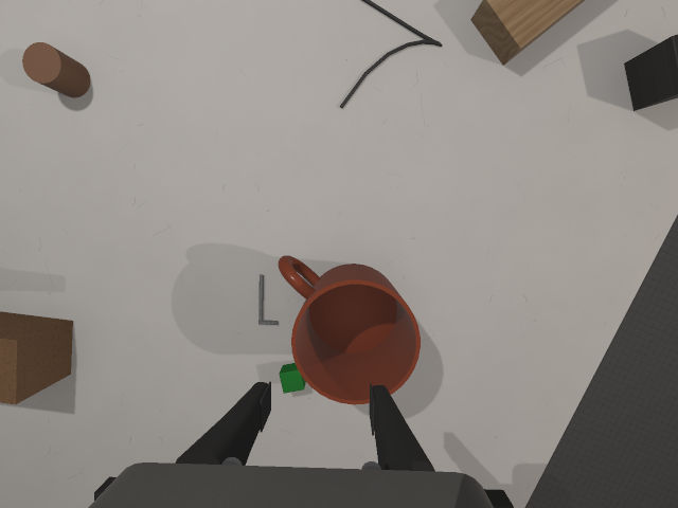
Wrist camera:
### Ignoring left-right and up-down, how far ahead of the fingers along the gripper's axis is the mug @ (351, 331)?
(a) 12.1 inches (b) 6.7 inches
b

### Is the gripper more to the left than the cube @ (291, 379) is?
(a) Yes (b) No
b

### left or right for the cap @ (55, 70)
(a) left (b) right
a

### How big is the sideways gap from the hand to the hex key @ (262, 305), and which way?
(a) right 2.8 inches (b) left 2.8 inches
b

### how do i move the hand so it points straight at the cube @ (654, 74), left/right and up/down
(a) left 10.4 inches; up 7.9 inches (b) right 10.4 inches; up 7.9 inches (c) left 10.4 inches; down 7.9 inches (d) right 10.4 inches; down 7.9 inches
b

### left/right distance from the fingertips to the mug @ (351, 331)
right 0.6 inches

